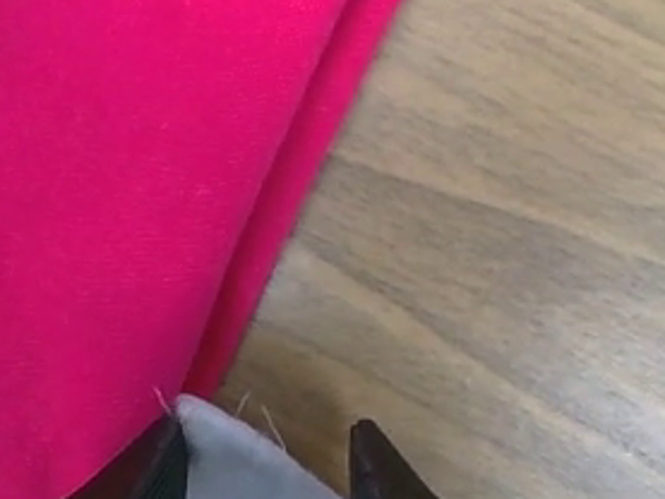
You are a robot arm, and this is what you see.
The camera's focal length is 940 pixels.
Measured in 3D, the distance from point column 80, row 445 to point column 272, row 8 is three inches.
As the crow flies, point column 183, row 8 to point column 644, row 377 is four inches.
In this image, the depth of point column 265, row 358 is roughly six inches.
The z-distance from the camera to point column 183, row 8 is five inches.
In camera coordinates, point column 27, row 77 has a depth of five inches.
From point column 27, row 77 to point column 265, row 358 it is two inches.
From where the picture was taken, point column 80, row 445 is about six inches away.
Point column 644, row 377 appears at a camera distance of six inches.
